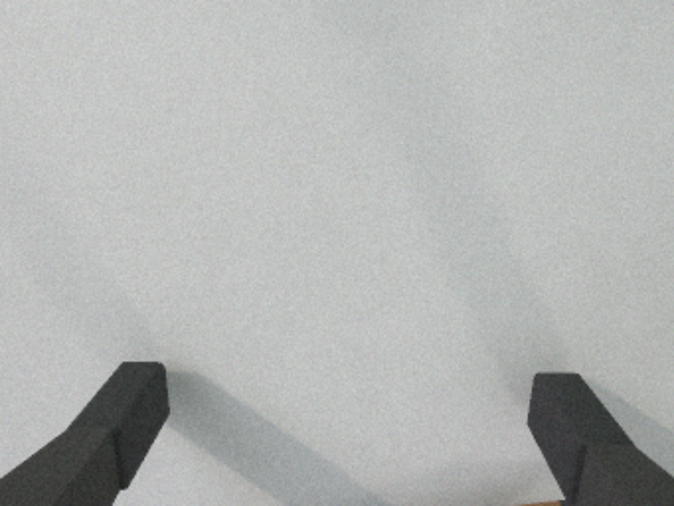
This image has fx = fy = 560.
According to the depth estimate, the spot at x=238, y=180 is 4 inches from the camera.
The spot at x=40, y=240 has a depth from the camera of 4 inches.
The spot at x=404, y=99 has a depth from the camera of 4 inches.
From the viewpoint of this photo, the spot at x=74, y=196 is 4 inches away.
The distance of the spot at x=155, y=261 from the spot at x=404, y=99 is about 2 inches.
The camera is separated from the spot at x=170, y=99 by 4 inches.
